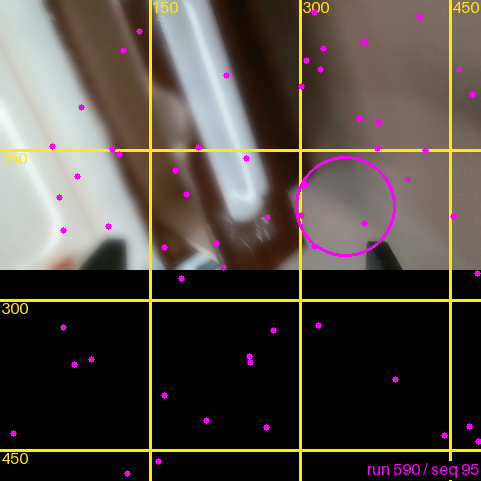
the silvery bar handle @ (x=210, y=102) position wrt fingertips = left by 1.3 inches; up by 1.0 inches; forward by 5.5 inches
